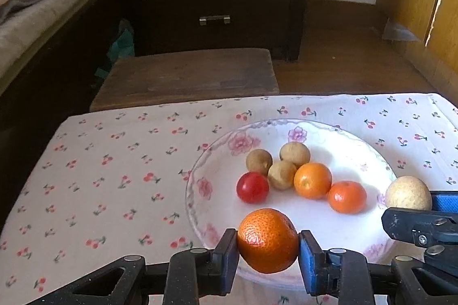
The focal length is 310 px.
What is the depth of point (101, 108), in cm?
37.7
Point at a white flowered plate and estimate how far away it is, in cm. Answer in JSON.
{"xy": [353, 143], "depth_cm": 30.0}
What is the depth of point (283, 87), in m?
0.88
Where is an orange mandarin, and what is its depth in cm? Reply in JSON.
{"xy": [268, 241], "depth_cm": 13.7}
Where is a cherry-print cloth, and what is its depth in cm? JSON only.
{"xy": [109, 177], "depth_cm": 29.0}
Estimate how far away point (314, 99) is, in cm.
39.4
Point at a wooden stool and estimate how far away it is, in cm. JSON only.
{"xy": [190, 75], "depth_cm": 43.3}
